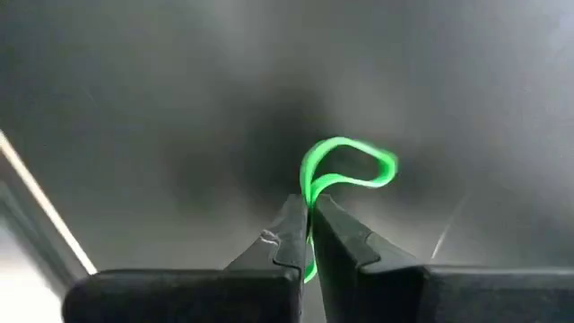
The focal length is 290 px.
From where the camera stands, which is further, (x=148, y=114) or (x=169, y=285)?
(x=148, y=114)

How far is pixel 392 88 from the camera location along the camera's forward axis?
4.51 inches

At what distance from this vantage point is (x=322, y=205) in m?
0.094

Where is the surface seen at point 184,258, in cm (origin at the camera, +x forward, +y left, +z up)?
(12.9, 4.5, -4.4)

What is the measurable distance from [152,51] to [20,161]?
0.076m

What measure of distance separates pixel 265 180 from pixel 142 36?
0.076 metres

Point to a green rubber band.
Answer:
(345, 170)

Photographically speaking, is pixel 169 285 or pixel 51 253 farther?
pixel 51 253

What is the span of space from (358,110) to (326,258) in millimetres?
60

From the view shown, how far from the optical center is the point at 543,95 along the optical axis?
0.113 m

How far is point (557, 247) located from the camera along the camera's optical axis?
0.123 m

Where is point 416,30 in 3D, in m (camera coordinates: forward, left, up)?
(0.111, -0.050, 0.050)

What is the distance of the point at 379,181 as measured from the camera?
0.116 metres

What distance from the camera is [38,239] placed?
12.9 centimetres

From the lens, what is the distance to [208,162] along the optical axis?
0.399 feet

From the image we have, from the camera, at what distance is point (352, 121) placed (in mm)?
117
